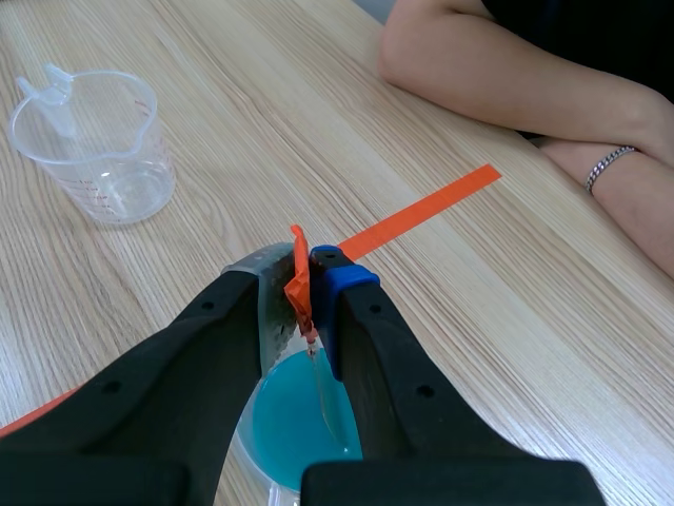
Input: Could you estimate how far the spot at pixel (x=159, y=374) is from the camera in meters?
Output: approximately 0.066 meters
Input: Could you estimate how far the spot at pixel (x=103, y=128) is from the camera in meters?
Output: approximately 0.329 meters
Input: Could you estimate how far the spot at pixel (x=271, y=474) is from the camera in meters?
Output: approximately 0.228 meters
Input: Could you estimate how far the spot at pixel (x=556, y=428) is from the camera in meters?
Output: approximately 0.275 meters
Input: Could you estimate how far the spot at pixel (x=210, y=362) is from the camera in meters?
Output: approximately 0.081 meters
